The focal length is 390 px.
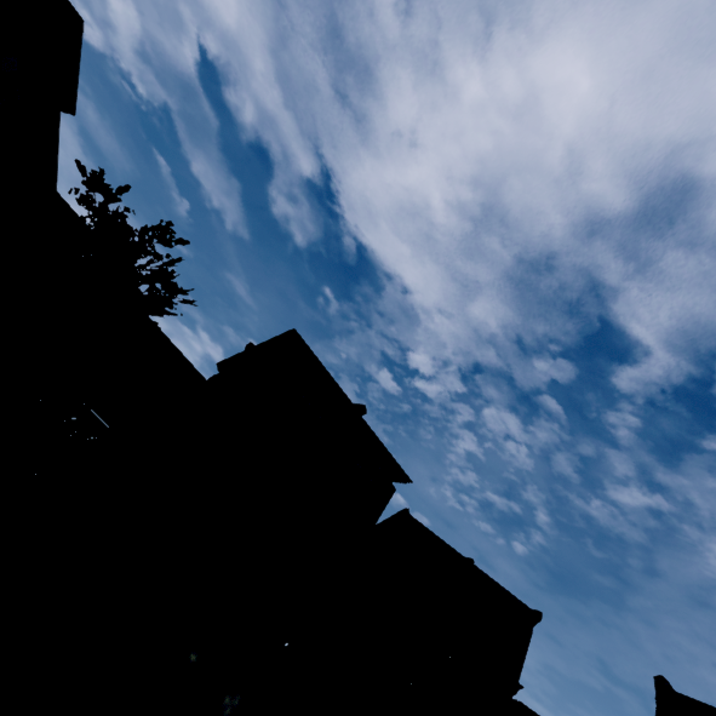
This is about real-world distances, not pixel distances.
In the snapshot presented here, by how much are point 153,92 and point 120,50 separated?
7746 mm

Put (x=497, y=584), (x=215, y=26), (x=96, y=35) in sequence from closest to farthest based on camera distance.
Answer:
(x=497, y=584)
(x=96, y=35)
(x=215, y=26)

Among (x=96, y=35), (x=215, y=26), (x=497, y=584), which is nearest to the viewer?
(x=497, y=584)

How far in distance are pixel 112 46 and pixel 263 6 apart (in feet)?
101

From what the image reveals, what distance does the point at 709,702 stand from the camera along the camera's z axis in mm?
77285

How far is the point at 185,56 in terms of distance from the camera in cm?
7772

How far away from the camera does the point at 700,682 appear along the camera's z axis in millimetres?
78816

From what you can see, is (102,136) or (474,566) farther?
(102,136)

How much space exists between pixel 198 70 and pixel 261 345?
8469 cm

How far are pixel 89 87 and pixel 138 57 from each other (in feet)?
36.6

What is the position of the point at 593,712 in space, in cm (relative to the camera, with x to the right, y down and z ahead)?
(4787, 7245, 7868)

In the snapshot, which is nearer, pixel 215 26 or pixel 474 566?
pixel 474 566

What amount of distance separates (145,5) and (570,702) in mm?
160483

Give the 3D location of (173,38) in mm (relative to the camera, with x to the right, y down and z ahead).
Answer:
(-35969, -62317, 76101)

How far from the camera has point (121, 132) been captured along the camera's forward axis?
249ft

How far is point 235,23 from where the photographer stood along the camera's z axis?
79.4m

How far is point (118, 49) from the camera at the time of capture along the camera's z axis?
239ft

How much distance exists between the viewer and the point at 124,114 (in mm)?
75420

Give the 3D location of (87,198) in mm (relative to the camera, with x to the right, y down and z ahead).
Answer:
(-6631, -3900, 9470)

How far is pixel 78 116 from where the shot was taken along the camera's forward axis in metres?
71.8

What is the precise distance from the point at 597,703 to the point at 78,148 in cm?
15032

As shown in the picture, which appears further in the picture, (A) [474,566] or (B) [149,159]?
(B) [149,159]

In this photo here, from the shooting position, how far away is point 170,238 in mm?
10502
